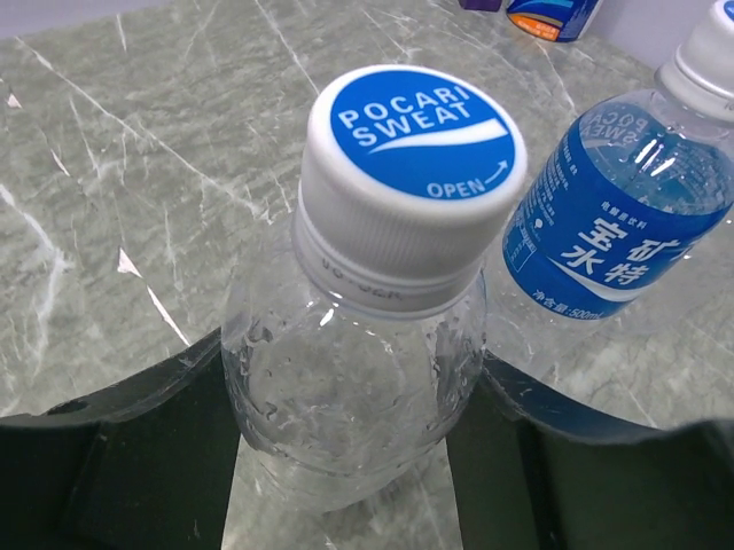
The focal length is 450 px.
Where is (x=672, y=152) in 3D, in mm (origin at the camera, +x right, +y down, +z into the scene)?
(97, -39, 140)

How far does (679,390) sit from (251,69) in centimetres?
43.5

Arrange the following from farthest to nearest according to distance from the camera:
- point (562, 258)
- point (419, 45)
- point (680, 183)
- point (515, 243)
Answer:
point (419, 45)
point (515, 243)
point (562, 258)
point (680, 183)

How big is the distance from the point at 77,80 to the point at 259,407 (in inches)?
15.95

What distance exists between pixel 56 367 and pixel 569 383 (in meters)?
0.30

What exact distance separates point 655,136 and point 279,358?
135 mm

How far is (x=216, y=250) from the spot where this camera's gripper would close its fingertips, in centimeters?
18.6

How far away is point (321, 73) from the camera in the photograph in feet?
1.42

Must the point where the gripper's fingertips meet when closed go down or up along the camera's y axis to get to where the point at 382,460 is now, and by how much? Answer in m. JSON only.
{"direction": "down", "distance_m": 0.026}

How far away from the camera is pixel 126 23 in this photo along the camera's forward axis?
43.7 centimetres

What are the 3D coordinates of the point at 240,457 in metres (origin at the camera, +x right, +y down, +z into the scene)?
(-0.066, 0.095, 0.235)

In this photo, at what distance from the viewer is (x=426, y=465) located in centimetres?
24.5

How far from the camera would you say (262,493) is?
0.744ft

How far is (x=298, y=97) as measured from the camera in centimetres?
40.7

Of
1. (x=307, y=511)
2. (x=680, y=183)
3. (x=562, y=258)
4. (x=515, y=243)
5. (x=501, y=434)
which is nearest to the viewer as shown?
(x=501, y=434)

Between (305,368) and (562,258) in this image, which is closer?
(305,368)

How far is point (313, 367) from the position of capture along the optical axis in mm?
92

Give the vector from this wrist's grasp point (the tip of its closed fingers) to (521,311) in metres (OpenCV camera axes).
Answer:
(0.080, -0.002, 0.065)

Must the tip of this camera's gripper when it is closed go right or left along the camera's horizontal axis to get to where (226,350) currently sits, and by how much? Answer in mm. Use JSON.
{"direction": "left", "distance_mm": 29}

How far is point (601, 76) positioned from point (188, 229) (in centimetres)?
47.9

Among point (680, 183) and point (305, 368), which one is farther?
point (680, 183)

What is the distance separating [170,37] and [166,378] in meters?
0.45

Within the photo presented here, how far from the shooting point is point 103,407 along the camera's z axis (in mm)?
76

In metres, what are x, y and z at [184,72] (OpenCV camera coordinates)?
(-0.166, -0.187, 0.406)

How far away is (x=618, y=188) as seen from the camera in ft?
0.49

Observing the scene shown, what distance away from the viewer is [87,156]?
1.102ft

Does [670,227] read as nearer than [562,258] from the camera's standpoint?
Yes
